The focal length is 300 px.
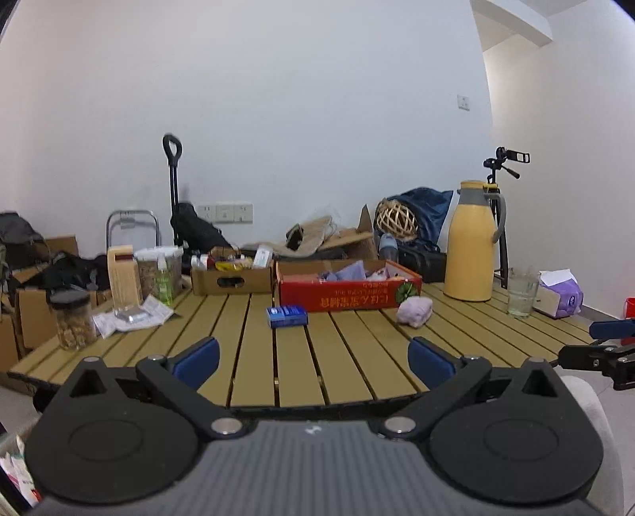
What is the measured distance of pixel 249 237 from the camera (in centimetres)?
133.5

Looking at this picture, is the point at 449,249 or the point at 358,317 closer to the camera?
the point at 358,317

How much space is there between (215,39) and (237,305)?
4.446 feet

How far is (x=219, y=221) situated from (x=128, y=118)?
2.410 ft

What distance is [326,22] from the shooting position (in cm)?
117.3

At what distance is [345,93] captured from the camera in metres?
1.27

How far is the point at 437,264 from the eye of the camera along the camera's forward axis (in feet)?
3.02

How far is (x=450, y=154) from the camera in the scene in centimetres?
140.0

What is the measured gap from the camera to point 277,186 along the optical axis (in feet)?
4.29

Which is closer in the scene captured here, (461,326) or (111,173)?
(461,326)

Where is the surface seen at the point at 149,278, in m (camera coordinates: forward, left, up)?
(0.648, 0.407, -0.029)

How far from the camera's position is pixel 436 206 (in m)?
1.24

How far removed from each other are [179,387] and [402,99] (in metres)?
1.61

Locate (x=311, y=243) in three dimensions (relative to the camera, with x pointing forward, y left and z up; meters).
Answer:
(0.986, 0.009, 0.076)

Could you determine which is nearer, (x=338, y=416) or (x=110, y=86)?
(x=338, y=416)

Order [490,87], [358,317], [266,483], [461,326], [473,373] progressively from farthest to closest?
1. [490,87]
2. [358,317]
3. [461,326]
4. [473,373]
5. [266,483]

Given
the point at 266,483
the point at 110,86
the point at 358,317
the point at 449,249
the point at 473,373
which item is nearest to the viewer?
the point at 266,483

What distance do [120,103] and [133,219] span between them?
2.042 ft

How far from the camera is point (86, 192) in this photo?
1140 mm

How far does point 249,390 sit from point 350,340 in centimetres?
20.8

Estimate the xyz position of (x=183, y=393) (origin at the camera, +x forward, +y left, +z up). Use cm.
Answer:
(7.1, 3.6, -3.5)

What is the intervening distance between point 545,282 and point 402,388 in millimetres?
506

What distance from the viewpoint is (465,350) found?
43.6cm
